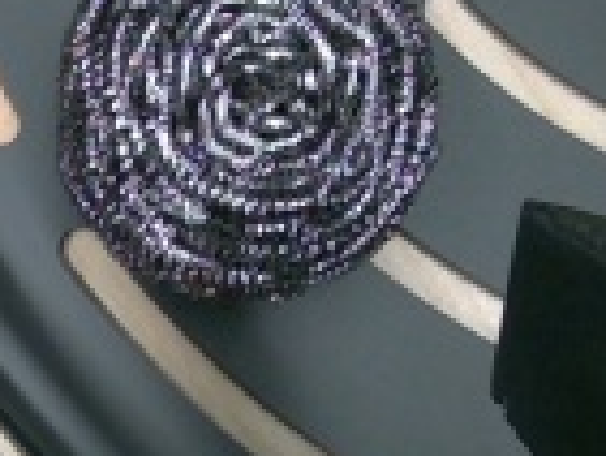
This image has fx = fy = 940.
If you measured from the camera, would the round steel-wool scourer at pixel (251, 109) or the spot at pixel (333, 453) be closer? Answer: The round steel-wool scourer at pixel (251, 109).
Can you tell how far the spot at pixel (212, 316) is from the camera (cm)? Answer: 17.5 cm.
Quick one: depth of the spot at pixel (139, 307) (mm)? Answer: 173 mm.
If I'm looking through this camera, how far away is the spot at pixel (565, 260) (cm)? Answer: 9.5 cm.
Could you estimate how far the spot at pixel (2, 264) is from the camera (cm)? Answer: 16.8 cm.
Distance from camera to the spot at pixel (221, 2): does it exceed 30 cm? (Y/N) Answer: N.
